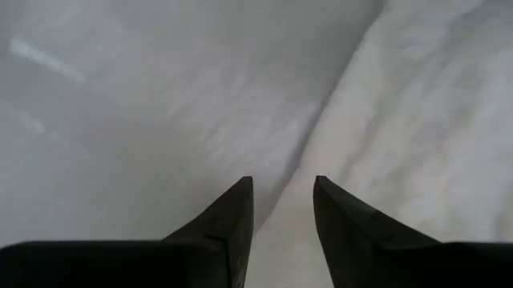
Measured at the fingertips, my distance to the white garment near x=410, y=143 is 0.106 m.
